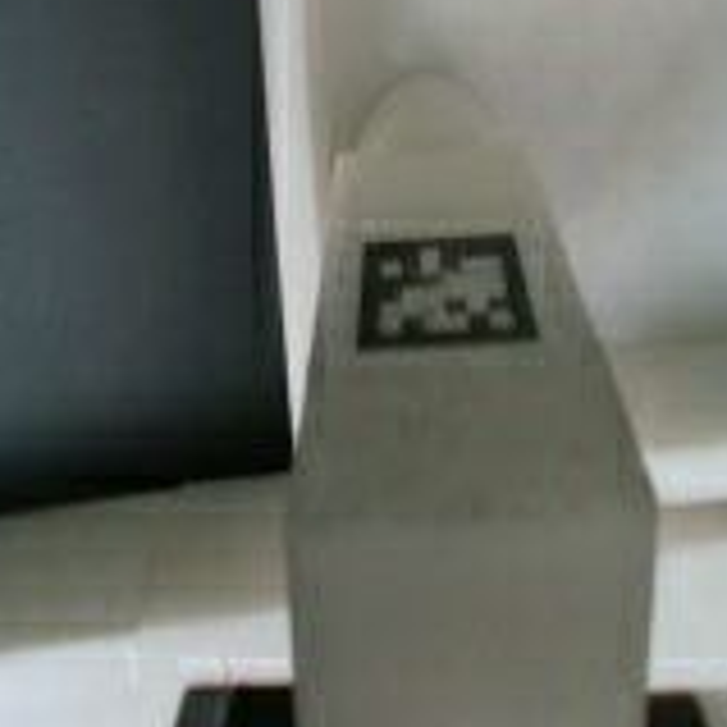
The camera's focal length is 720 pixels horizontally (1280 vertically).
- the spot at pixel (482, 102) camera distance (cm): 13.8
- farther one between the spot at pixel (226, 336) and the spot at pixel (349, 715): spot at pixel (226, 336)
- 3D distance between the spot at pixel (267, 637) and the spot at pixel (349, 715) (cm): 8.0
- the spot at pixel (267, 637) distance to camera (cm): 13.9
